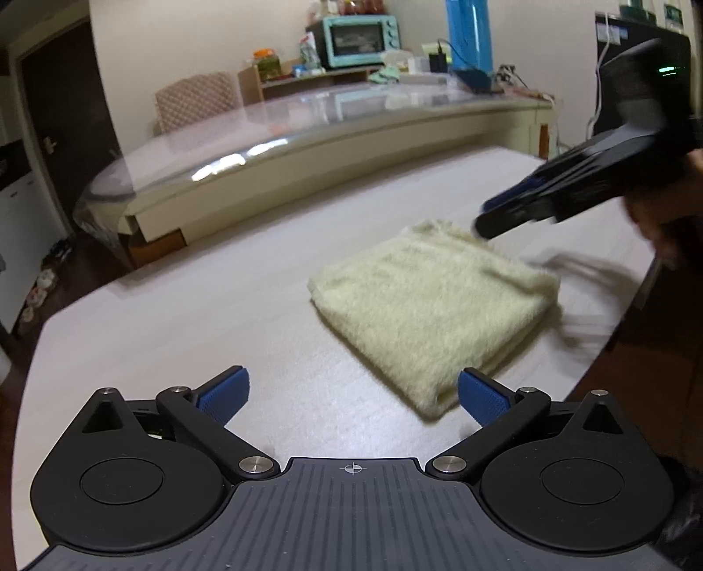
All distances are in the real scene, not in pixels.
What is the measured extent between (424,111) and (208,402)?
506mm

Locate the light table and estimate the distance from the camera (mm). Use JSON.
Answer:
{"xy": [185, 334], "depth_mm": 251}

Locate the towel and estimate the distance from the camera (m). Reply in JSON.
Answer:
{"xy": [433, 307], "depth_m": 0.212}

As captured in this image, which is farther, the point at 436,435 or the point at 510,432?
the point at 436,435

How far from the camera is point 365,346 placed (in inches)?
8.02

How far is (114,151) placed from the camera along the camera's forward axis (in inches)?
83.83

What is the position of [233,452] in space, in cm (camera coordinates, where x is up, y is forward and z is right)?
(-3.6, 6.4, -2.6)

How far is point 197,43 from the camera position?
119.9cm

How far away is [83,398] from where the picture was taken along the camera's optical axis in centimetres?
19.8

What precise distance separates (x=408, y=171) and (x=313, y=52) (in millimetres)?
1408

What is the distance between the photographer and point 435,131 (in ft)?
1.60

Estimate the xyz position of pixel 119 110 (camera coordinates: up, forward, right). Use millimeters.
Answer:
(941, 1192, -1203)

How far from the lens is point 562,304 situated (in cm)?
21.8

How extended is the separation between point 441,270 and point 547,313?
0.09 meters

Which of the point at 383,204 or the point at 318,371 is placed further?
the point at 383,204

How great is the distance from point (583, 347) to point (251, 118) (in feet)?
2.22

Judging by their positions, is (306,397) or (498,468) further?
(306,397)

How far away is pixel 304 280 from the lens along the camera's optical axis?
0.940ft

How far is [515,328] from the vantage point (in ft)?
0.61
